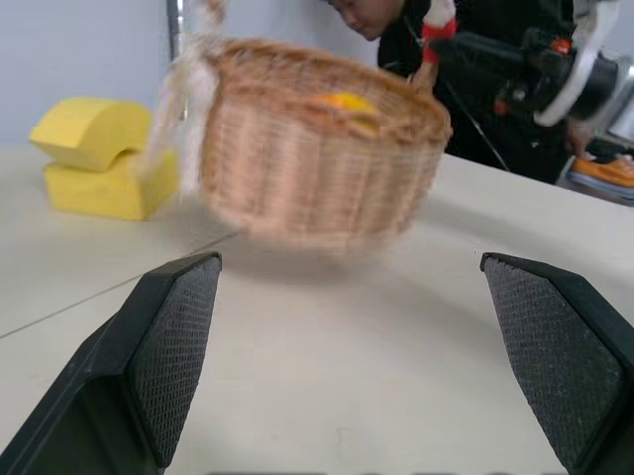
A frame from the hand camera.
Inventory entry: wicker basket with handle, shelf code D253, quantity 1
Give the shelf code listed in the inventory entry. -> D253
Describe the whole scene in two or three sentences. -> A woven wicker basket with something yellow and orange inside hangs just above a white table, with yellow blocks stacked to the left. Two dark, textured gripper fingers reach in from the lower corners. In the background, a person leans over near a black robotic arm.
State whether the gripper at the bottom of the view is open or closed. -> Open
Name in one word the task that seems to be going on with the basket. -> Lifting
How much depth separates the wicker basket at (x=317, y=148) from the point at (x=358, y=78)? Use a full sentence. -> The extra depth of the point at (x=358, y=78) over the wicker basket at (x=317, y=148) is 141 millimeters.
